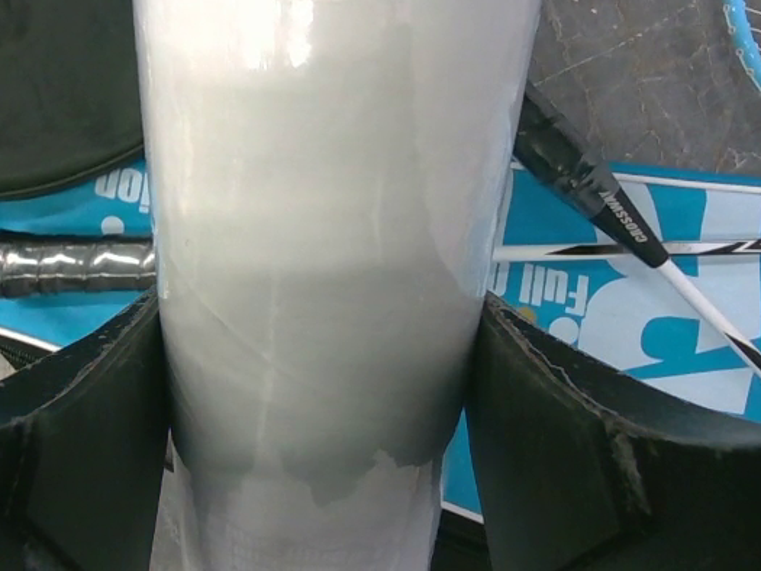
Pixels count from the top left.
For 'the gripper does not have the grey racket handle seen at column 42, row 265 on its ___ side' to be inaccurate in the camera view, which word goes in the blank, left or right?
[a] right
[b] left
[b] left
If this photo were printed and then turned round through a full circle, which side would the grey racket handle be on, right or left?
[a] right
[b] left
[b] left
